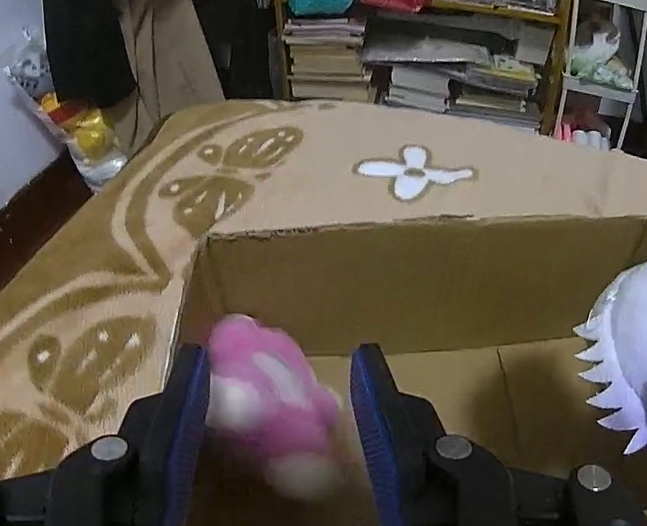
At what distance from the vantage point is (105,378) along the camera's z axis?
0.961 feet

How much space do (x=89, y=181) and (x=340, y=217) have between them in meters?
0.981

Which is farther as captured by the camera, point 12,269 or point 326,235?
point 12,269

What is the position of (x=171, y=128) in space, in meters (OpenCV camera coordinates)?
(-0.193, -0.172, 0.573)

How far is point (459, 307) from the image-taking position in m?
0.258

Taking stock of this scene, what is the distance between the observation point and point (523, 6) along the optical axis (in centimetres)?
92.3

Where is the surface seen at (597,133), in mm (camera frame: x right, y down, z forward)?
(724, -324, 1067)

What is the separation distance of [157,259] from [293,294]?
183mm

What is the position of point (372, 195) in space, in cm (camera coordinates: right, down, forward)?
(4.4, -6.0, 41.9)

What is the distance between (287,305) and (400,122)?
1.124ft

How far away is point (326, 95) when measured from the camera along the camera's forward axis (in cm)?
113.3

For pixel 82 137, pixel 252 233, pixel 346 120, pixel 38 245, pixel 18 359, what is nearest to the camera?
pixel 252 233

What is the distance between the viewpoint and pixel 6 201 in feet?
3.368

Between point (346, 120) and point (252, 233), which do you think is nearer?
point (252, 233)

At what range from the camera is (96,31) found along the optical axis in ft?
2.824

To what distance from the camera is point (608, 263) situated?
237 millimetres

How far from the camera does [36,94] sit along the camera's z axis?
2.981ft

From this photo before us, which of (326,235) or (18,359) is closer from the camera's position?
(326,235)

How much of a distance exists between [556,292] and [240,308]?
17.9 cm

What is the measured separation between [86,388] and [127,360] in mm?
37

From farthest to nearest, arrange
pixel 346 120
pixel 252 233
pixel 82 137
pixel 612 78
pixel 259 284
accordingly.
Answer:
1. pixel 82 137
2. pixel 612 78
3. pixel 346 120
4. pixel 259 284
5. pixel 252 233

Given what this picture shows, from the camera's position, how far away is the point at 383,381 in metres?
0.105

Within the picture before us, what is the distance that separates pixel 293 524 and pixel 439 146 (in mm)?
391
